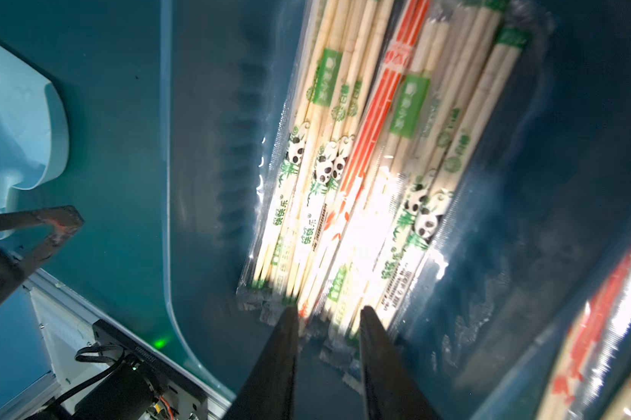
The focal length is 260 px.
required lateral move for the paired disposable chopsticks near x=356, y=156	right
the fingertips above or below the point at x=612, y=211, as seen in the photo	below
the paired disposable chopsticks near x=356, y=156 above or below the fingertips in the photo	above
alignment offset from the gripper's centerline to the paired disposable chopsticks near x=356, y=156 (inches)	right by 0.7 and up by 1.6
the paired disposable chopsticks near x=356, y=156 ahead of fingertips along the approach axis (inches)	2.5
